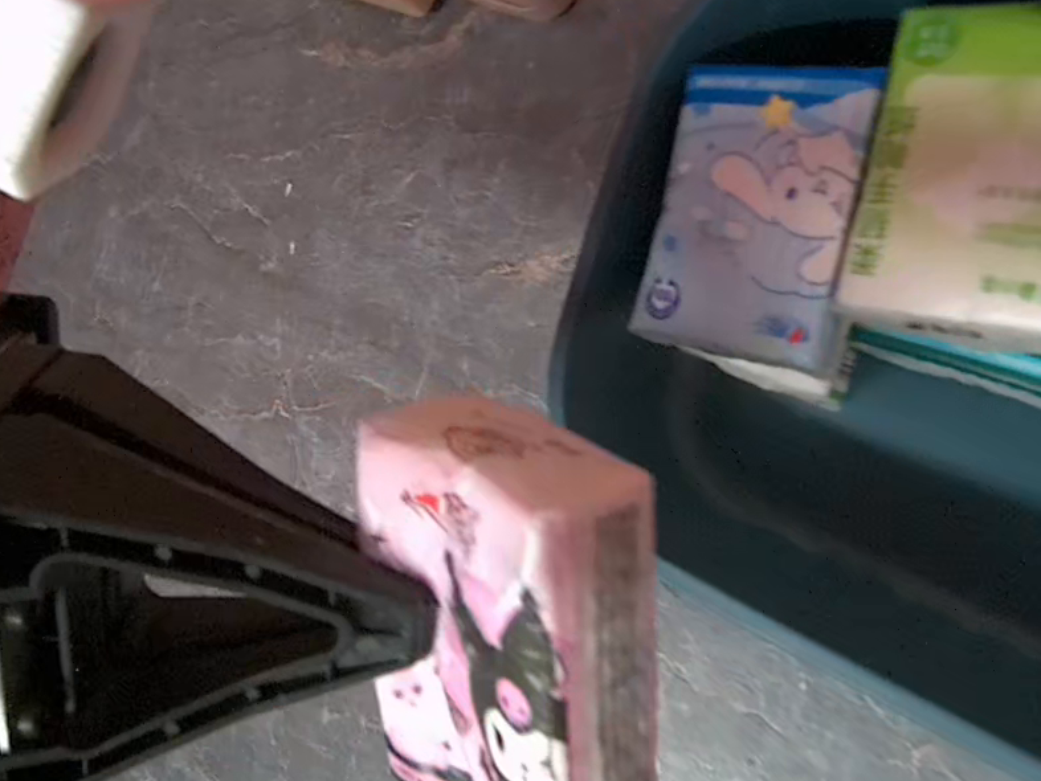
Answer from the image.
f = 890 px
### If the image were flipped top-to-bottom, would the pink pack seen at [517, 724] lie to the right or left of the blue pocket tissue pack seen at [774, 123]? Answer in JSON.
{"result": "left"}

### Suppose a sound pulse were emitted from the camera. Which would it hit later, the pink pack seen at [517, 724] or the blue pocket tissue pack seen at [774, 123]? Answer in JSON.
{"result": "the blue pocket tissue pack"}

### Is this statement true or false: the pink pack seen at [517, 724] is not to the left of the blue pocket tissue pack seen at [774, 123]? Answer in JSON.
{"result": "false"}

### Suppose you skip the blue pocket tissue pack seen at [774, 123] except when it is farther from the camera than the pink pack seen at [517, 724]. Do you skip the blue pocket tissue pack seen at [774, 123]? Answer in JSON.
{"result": "no"}

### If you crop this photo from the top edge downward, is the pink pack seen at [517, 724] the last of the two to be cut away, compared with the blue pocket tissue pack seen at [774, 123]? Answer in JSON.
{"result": "yes"}

